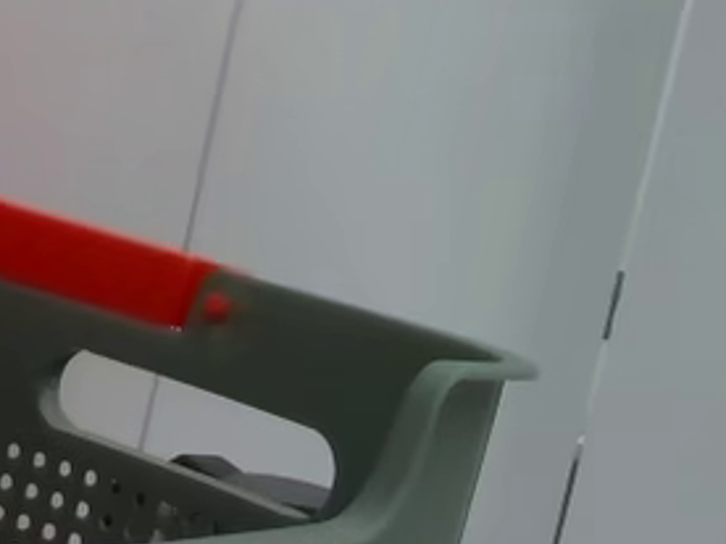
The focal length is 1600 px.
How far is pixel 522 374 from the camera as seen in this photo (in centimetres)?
38.6

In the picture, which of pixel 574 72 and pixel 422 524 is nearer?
pixel 422 524

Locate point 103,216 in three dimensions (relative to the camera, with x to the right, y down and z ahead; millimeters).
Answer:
(-98, -21, 623)

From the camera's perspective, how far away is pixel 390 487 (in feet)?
1.127

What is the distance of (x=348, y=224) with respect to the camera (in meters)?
0.746

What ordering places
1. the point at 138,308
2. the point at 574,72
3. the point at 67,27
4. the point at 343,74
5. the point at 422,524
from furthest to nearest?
the point at 574,72 > the point at 343,74 > the point at 67,27 > the point at 138,308 > the point at 422,524

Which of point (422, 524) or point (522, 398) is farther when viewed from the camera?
point (522, 398)

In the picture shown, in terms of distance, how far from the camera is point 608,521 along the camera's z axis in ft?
3.197

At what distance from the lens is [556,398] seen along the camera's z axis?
0.949 meters

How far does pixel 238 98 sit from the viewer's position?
667 millimetres

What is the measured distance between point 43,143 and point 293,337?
0.172 metres

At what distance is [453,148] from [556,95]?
0.096 m

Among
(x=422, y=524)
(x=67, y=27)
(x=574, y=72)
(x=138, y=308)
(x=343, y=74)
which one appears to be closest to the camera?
(x=422, y=524)

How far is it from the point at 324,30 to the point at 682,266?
347 millimetres

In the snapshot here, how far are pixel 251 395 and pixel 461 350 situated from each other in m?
0.081

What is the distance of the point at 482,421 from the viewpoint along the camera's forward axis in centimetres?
38.5

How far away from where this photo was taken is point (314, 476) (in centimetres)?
77.6

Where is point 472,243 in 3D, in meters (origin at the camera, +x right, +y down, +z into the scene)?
(0.057, -0.015, 0.834)

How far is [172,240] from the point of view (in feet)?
2.147

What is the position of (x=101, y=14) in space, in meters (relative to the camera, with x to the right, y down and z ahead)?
(-0.095, -0.094, 0.599)

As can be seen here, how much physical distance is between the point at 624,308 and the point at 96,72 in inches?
18.25

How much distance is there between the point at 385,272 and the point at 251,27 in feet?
0.537

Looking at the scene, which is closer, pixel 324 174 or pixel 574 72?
pixel 324 174
